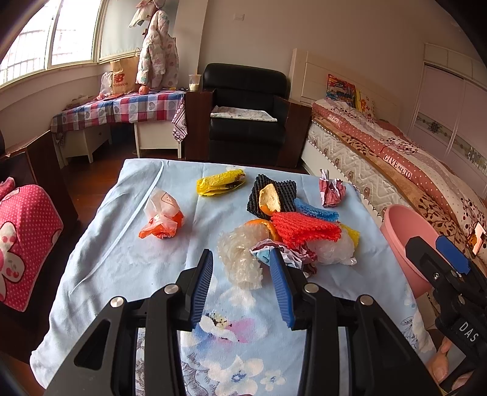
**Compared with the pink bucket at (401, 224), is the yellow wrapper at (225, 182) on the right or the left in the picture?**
left

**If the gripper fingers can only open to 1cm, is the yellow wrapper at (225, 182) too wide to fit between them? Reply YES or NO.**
YES

